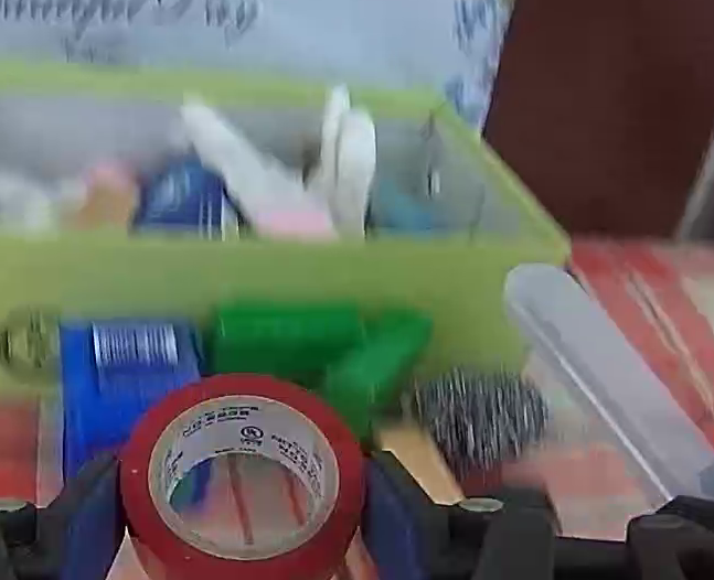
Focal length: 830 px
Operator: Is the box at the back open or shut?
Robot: The box is open at the top, with things visible inside it.
Operator: How far away does the storage box near (233, 287) sit from the point where this was shot? Answer in a sentence.
Robot: In this image, the depth of the storage box near (233, 287) is roughly 31.9 centimetres.
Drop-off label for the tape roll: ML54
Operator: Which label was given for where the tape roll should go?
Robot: The tape roll should go to ML54.
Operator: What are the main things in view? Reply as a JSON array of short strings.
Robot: ["roll of red tape", "lime-green box with things inside", "blue packet with a barcode", "green object", "black-and-white bristly object", "long translucent plastic object", "red and white patterned cloth", "dark gripper parts"]
Operator: Please determine how far apart the storage box near (233, 287) and pixel (263, 117) are. Answer in a sentence.
Robot: The 3D distance between the storage box near (233, 287) and pixel (263, 117) comes to 16.1 centimetres.
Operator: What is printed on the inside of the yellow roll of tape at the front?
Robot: The tape is red, not yellow; its core has dark printed lettering and a logo.
Operator: Give the depth of pixel (347, 353) relative to the camera. Tell me briefly.
Robot: In camera coordinates, pixel (347, 353) has a depth of 32.9 centimetres.
